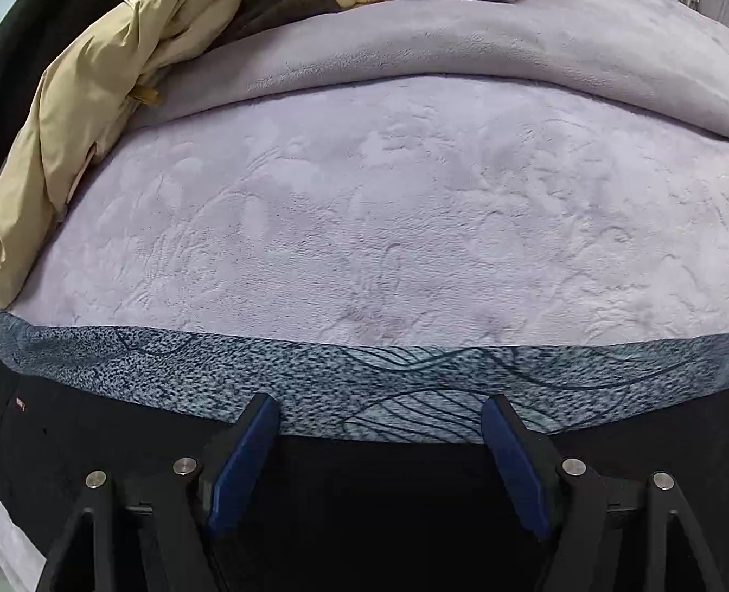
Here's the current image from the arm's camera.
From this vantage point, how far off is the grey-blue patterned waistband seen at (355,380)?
12.4 centimeters

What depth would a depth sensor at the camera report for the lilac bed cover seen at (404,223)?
15.0 centimeters

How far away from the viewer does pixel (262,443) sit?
10.0 centimeters

